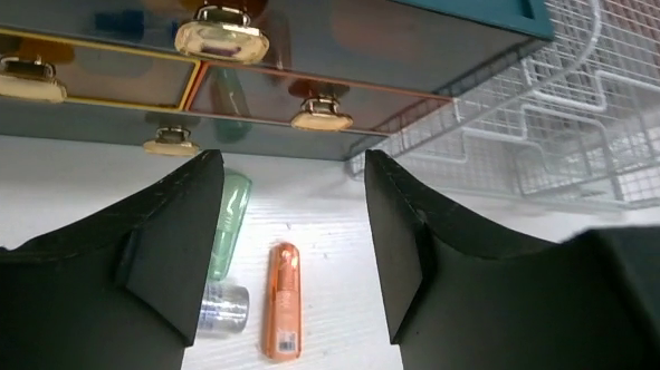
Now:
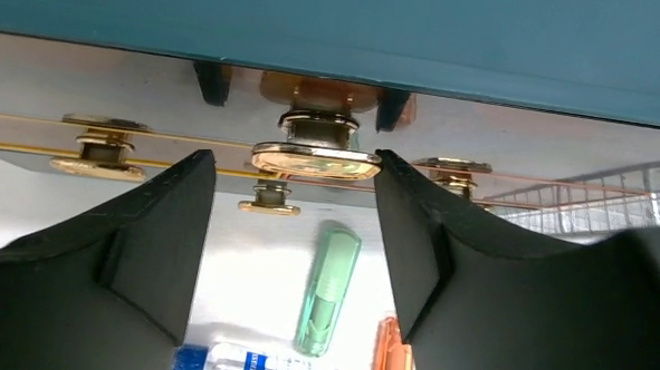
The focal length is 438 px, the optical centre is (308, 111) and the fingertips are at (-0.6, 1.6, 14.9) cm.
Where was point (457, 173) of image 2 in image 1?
[324, 89]
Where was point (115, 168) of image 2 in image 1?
[39, 81]
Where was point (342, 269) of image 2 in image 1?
[236, 204]
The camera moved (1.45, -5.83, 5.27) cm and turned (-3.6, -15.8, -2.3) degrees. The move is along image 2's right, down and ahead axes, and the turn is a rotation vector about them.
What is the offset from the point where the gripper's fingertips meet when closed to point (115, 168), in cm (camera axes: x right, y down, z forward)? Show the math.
Match in image 1: (39, 81)
Lens distortion: small
Corrected for the turn = (39, 81) rotated by (3.6, 15.8, 2.3) degrees = (185, 51)
Parallax in y = 51 - 168 = -117 px
Pixels from centre = 51 - 111 = -60 px
Depth = (focal length × move down - pixels from centre × move ahead) / parallax = (438 × (-5.83) - (-60) × 5.27) / (-117) = (-2553.54 - (-316.2)) / (-117) = -2237.34 / (-117) = 19.1 cm
Right of the camera = (x - centre x) × depth / focal length = (115 - 308) × 19.1 / 438 = -8.4 cm
Down from the camera = (y - centre y) × depth / focal length = (168 - 111) × 19.1 / 438 = 2.5 cm
From the fingertips = (right, down, depth) - fingertips = (-8.4, 2.5, 19.1) - (-0.6, 1.6, 14.9) = (-7.8, 0.9, 4.2) cm
Between the fingers? no
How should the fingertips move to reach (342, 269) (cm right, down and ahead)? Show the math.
Match in image 1: (236, 204)
Lens distortion: small
Corrected for the turn = (236, 204) rotated by (3.6, 15.8, 2.3) degrees = (355, 174)
Parallax in y = 174 - 269 = -95 px
Pixels from centre = 174 - 111 = 63 px
Depth = (focal length × move down - pixels from centre × move ahead) / parallax = (438 × (-5.83) - 63 × 5.27) / (-95) = (-2553.54 - 332.01) / (-95) = -2885.55 / (-95) = 30.4 cm
Right of the camera = (x - centre x) × depth / focal length = (342 - 308) × 30.4 / 438 = 2.4 cm
Down from the camera = (y - centre y) × depth / focal length = (269 - 111) × 30.4 / 438 = 11.0 cm
From the fingertips = (right, down, depth) - fingertips = (2.4, 11.0, 30.4) - (-0.6, 1.6, 14.9) = (3.0, 9.4, 15.5) cm
Between the fingers? no
